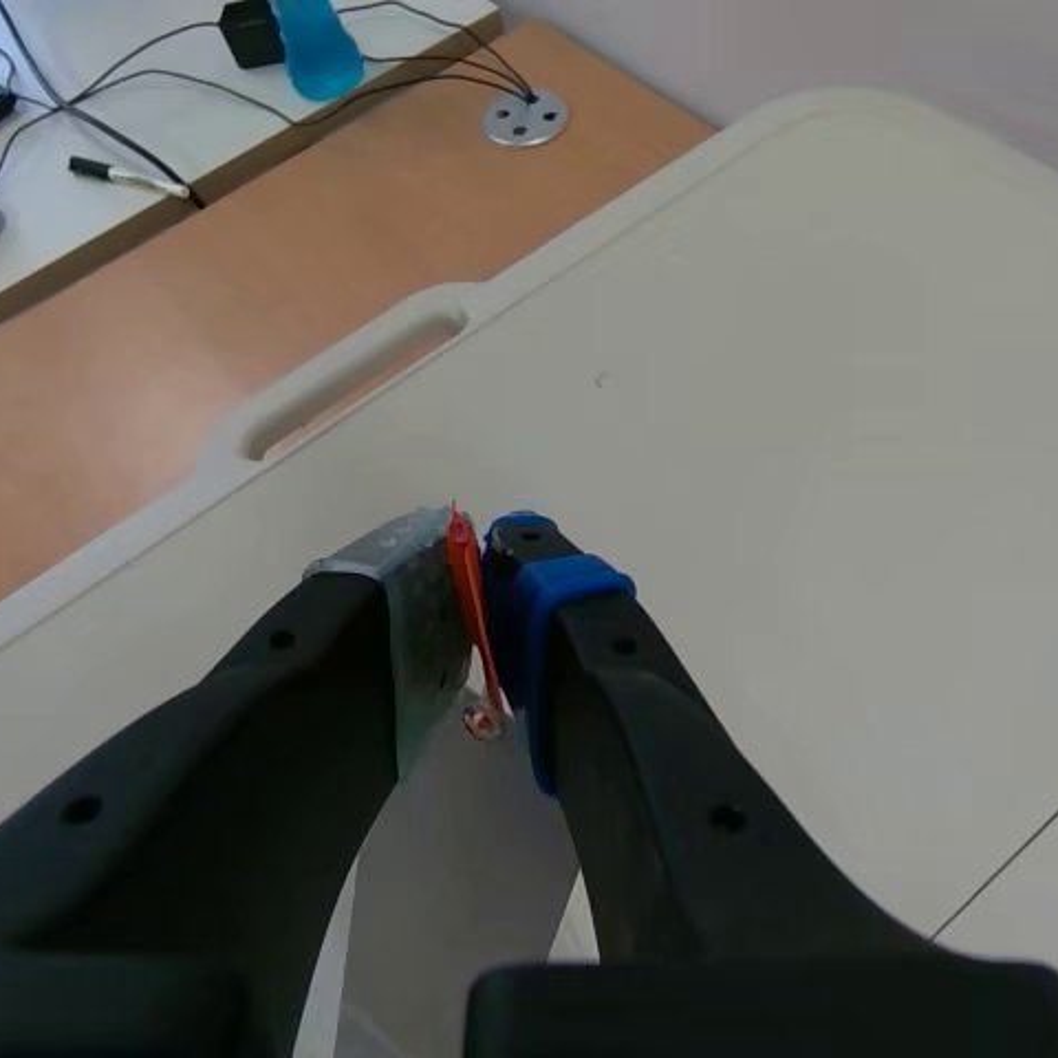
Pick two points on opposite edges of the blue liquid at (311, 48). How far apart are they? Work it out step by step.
Actual size: about 5.9 cm
Opposite edges: (288, 53), (352, 40)
Size in pixels = sqrt((352 - 288)^2 + (53 - 40)^2) = 65 px
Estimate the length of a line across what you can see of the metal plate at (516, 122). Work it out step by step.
Actual size: about 7.6 cm
Opposite edges: (483, 122), (569, 116)
Size in pixels = sqrt((569 - 483)^2 + (122 - 116)^2) = 86 px
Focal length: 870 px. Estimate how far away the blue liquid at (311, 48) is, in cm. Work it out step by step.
Depth = focal length * actual size / size in pixels = 870 * 5.9 / 65 = 79.0 cm
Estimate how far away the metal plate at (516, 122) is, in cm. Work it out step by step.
Depth = focal length * actual size / size in pixels = 870 * 7.6 / 86 = 76.9 cm
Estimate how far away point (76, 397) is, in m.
0.658
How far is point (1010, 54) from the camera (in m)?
0.476
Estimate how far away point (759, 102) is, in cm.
65.9
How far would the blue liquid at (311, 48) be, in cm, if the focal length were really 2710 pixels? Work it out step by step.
Depth = focal length * actual size / size in pixels = 2710 * 5.9 / 65 = 246.0 cm
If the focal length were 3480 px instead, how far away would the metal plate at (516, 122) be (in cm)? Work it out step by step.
Depth = focal length * actual size / size in pixels = 3480 * 7.6 / 86 = 307.5 cm
